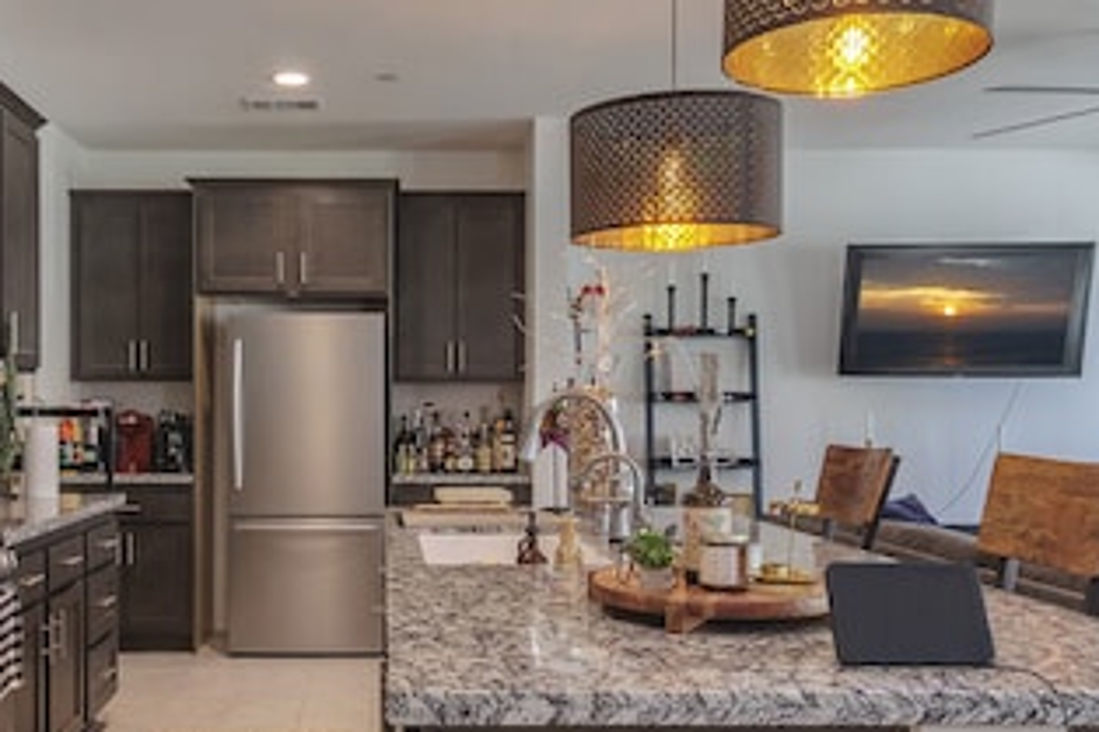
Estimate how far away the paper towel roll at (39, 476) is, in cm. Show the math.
Endpoints: (40, 417), (42, 520)
Actual size ≈ 37.7 cm
Size in the image = √((42 - 40)² + (520 - 417)²) = 103 px
Focal length ≈ 1120 px
Distance from the camera = focal length · actual size / size in the image = 1120 · 37.7 / 103 = 409.9 cm
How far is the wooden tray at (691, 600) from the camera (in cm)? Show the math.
Endpoints: (587, 596), (827, 612)
Actual size ≈ 36.8 cm
Size in the image = √((827 - 587)² + (612 - 596)²) = 241 px
Distance from the camera = focal length · actual size / size in the image = 1120 · 36.8 / 241 = 171.0 cm
